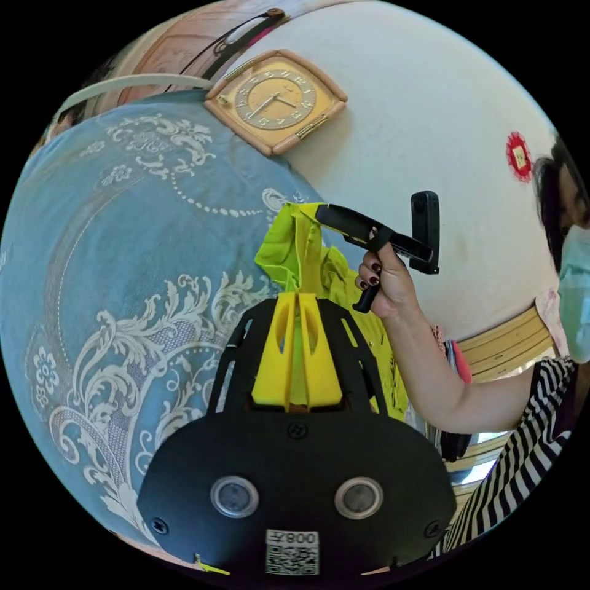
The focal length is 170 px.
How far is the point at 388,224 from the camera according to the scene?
753 mm

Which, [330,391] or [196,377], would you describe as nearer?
[330,391]

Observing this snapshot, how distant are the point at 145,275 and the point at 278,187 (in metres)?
0.462

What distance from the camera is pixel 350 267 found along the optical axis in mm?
645

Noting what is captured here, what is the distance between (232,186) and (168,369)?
38.1 cm

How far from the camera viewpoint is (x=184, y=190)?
0.233m

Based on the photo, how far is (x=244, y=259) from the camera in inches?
11.47

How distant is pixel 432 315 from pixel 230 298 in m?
1.606

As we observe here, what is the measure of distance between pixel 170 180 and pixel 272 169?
378mm

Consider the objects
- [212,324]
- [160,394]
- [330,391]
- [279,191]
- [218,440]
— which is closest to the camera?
[218,440]

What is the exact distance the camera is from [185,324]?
18.4 centimetres

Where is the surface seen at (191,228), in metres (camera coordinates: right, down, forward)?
(-0.169, -0.114, 0.230)

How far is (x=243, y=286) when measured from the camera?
0.894ft

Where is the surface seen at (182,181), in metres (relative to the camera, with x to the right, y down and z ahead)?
(-0.216, -0.223, 0.235)

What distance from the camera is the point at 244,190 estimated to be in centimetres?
35.3

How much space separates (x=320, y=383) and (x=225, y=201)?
0.367m

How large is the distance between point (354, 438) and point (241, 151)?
2.127 feet

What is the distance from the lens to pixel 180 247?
21.0 cm

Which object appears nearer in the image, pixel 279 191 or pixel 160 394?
pixel 160 394

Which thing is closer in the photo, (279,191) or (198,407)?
(198,407)

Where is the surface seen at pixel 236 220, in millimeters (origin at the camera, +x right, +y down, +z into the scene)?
(-120, -158, 308)

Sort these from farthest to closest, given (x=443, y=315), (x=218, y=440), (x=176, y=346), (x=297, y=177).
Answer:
(x=443, y=315) → (x=297, y=177) → (x=176, y=346) → (x=218, y=440)

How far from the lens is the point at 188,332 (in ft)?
0.601
